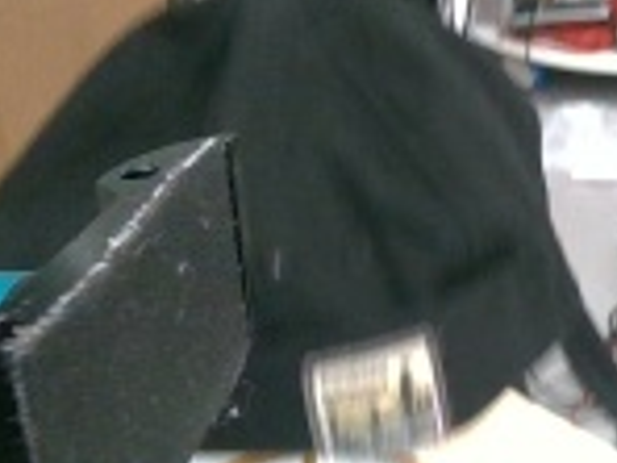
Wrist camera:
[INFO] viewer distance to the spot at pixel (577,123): 91 inches.
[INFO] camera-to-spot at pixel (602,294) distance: 66 inches.
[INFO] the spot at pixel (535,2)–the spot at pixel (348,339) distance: 108 inches.
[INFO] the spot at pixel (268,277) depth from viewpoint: 9 inches.
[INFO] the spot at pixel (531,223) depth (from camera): 10 inches.
